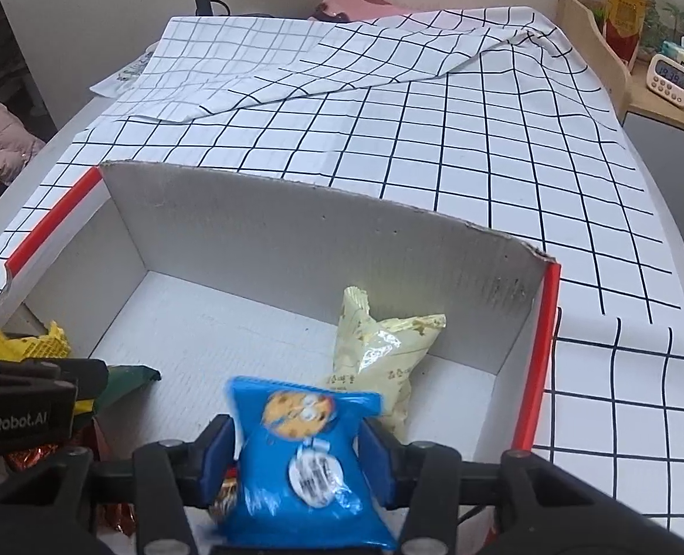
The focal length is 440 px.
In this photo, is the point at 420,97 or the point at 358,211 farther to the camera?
the point at 420,97

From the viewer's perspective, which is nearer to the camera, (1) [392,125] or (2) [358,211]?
(2) [358,211]

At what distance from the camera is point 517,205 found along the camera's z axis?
0.368 metres

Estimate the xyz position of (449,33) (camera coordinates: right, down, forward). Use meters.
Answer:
(0.165, -0.362, 0.562)

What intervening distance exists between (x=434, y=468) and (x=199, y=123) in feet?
1.606

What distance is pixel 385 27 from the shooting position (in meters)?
0.590

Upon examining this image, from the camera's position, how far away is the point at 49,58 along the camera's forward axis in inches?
33.58

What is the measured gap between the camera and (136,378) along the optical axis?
0.787 ft

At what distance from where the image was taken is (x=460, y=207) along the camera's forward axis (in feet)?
1.203

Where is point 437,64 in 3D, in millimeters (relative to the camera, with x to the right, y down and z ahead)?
(134, -291, 536)

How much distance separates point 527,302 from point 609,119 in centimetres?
42.0

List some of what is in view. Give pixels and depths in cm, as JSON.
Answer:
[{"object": "yellow snack packet", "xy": [26, 344], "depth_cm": 16.0}, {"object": "cream packet", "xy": [378, 353], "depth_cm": 22.0}, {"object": "white cardboard box", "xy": [307, 200], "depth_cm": 22.2}, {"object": "green packet", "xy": [131, 376], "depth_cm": 23.3}, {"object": "blue cookie packet", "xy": [307, 470], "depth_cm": 12.5}]

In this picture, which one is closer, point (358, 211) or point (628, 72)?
point (358, 211)

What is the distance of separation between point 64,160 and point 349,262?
0.441m

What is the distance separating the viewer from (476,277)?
8.41 inches

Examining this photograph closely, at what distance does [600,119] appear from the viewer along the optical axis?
46.0cm

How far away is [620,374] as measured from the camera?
10.08 inches

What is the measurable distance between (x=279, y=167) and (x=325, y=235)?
203 millimetres
